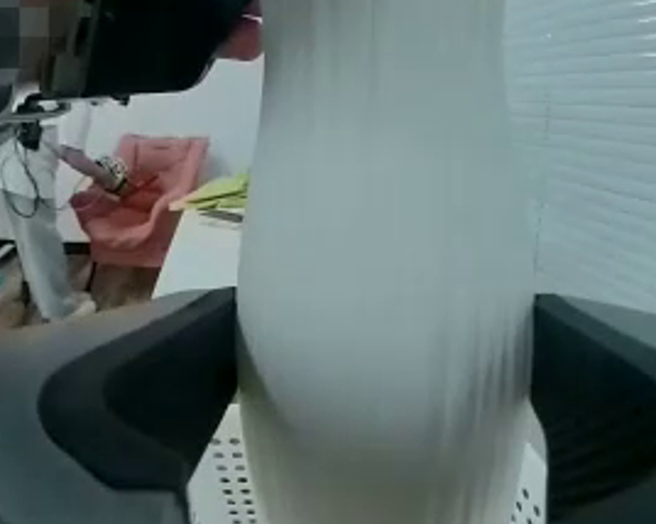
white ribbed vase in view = True.
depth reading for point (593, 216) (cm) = 43.7
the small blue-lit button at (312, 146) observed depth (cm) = Can't see any small blue-lit button.
